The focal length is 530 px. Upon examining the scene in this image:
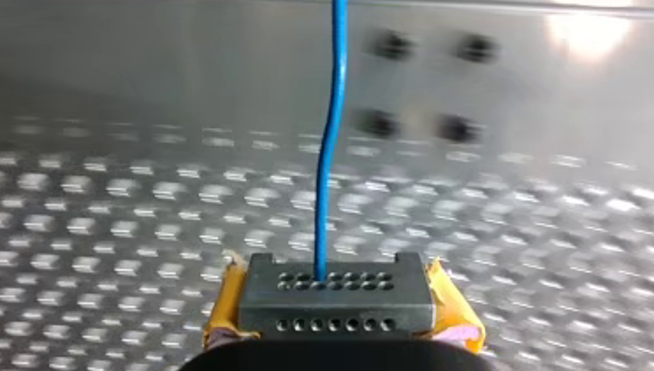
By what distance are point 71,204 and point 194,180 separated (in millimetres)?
58

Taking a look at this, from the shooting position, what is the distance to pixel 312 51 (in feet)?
0.650

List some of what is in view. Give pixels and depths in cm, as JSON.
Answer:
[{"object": "black block", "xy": [338, 294], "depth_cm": 10.9}]

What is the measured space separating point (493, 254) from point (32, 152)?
0.198 metres

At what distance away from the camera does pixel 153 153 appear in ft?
0.718

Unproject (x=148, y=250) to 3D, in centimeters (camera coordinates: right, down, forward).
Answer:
(-8.0, 2.9, 23.6)

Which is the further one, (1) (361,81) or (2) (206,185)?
(2) (206,185)

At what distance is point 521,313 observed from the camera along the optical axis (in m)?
0.233

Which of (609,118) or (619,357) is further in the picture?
(619,357)

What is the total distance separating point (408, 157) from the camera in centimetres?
21.0

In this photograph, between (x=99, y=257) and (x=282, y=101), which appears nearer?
(x=282, y=101)

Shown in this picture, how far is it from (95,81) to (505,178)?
0.542ft

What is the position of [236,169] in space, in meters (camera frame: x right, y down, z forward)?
(-0.037, -0.006, 0.219)

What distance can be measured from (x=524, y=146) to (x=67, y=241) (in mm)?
199

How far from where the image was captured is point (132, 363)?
26.1 cm

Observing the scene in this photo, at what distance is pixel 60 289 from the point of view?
0.248 m

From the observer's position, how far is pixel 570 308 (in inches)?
9.04

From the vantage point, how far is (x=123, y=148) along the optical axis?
0.219m
